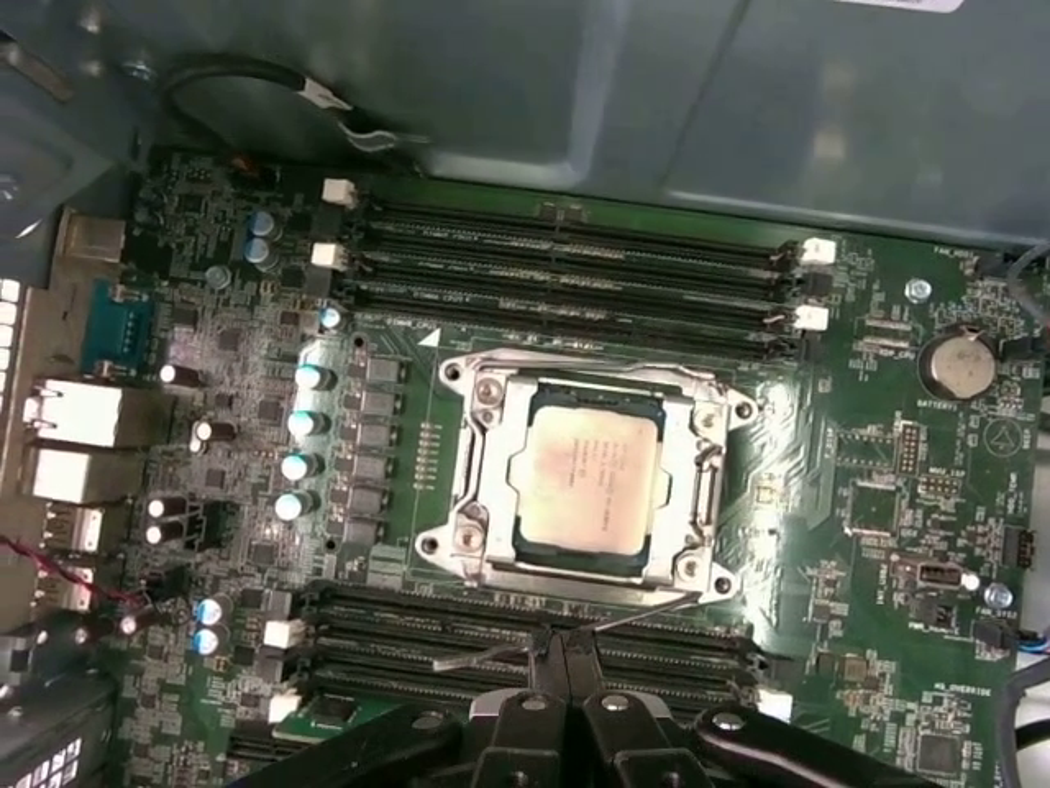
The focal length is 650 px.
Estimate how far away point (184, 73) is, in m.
0.155
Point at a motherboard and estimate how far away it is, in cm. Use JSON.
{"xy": [479, 414], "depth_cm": 20.7}
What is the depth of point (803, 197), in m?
0.196
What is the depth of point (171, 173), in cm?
21.6
